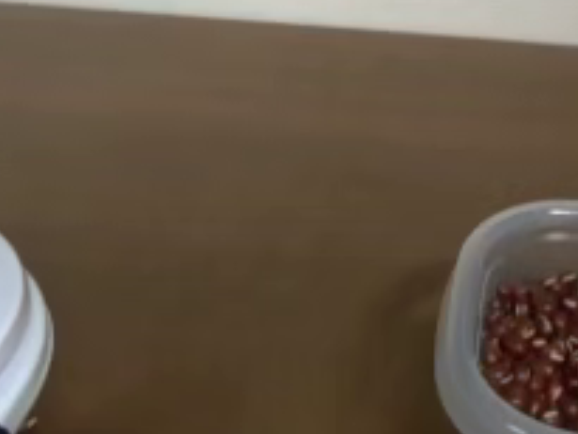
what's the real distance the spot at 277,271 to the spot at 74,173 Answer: Estimated: 13.6 cm.
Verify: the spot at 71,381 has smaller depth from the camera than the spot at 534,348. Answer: Nope.
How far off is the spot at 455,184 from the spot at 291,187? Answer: Somewhere around 8.1 cm.
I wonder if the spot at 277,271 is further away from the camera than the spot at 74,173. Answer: Nope.
